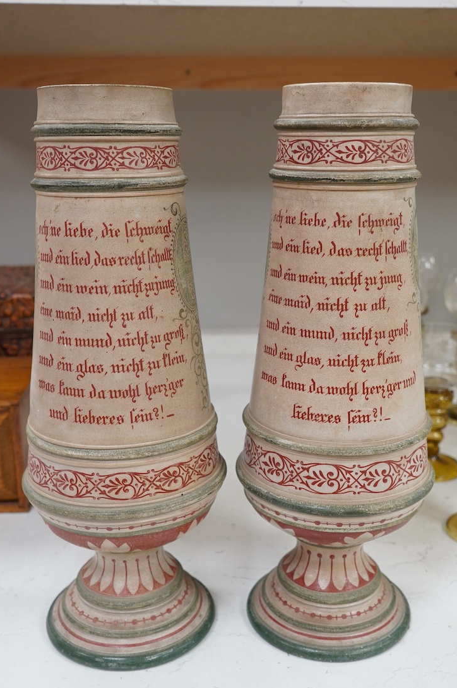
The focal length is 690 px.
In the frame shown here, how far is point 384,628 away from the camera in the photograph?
0.60m

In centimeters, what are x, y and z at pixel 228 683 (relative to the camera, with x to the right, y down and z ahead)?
(0, 28, 56)

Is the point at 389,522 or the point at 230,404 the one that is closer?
the point at 389,522

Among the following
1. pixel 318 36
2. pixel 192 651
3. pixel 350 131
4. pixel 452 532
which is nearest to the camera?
pixel 350 131

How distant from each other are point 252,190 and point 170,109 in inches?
31.0

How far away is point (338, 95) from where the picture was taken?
482 mm

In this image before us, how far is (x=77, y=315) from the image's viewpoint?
51 centimetres

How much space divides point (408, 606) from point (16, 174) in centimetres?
101

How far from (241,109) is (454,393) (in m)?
0.63

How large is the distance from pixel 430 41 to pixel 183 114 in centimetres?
44

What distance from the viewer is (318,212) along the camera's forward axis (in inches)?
19.7

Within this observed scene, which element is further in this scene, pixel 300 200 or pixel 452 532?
pixel 452 532

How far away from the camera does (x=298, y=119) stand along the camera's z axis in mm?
498

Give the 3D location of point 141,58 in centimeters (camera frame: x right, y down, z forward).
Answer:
(-15, -48, 118)

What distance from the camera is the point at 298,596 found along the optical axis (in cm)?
60

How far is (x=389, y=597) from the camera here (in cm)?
63

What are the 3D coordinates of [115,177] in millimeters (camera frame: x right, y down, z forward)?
(-79, -117, 490)

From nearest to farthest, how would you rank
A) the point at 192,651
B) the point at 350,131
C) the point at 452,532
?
the point at 350,131 → the point at 192,651 → the point at 452,532

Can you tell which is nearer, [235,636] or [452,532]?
[235,636]

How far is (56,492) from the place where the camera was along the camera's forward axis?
540 mm

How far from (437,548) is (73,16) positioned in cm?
77

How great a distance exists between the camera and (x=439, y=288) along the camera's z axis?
1.35 m

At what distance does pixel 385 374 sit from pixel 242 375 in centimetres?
69
